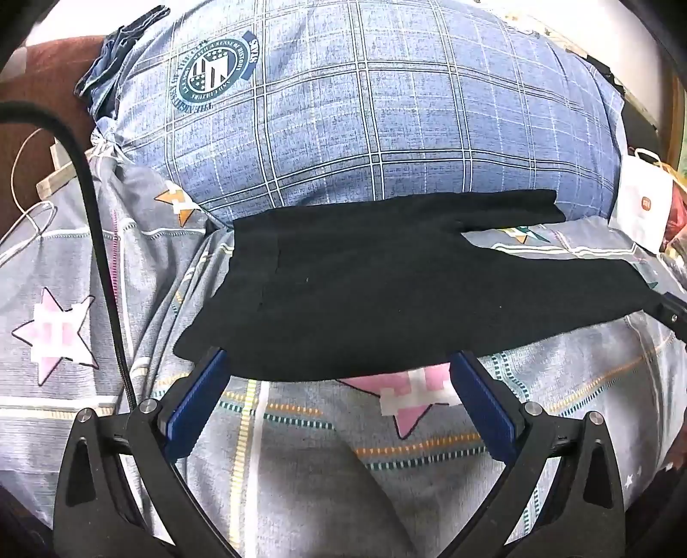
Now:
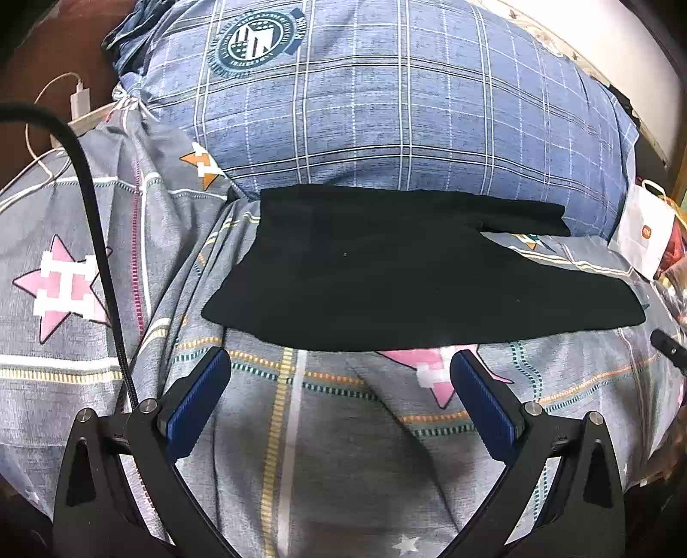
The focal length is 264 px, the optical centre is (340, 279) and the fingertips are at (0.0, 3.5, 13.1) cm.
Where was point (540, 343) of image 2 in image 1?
[529, 350]
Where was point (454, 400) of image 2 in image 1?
[417, 428]
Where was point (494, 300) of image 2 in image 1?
[474, 308]
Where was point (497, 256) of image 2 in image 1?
[479, 258]
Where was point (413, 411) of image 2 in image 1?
[368, 444]
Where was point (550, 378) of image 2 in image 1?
[540, 391]
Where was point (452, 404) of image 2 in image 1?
[414, 433]
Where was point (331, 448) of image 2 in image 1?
[291, 481]
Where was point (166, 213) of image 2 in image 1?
[141, 256]
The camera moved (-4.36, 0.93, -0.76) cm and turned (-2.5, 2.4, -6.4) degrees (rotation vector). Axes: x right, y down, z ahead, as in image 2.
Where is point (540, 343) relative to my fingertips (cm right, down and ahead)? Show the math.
Match in image 1: (529, 350)
Lens distortion: too large to triangulate
Depth by eye ≈ 19.2 cm
Right of the camera ≈ 18.9 cm
Down from the camera ≈ 6.0 cm
Offset = (right, down, depth) − fingertips = (18.9, 6.0, 19.2) − (0.0, 3.5, 13.1) = (18.9, 2.5, 6.1) cm
Between the fingers? no
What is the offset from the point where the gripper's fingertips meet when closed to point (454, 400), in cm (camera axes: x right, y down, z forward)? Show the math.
Match in image 1: (417, 428)
Lens distortion: too large to triangulate
Depth by eye ≈ 15.1 cm
Right of the camera ≈ 7.6 cm
Down from the camera ≈ 8.1 cm
Offset = (right, down, depth) − fingertips = (7.6, 8.1, 15.1) − (0.0, 3.5, 13.1) = (7.6, 4.6, 2.0) cm
Between the fingers? no
